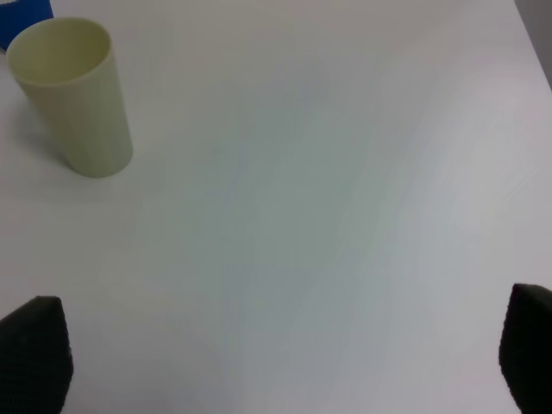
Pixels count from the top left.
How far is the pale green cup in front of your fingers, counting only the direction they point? 12.5 in
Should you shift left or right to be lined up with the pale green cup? Left
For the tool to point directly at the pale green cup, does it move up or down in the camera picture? Up
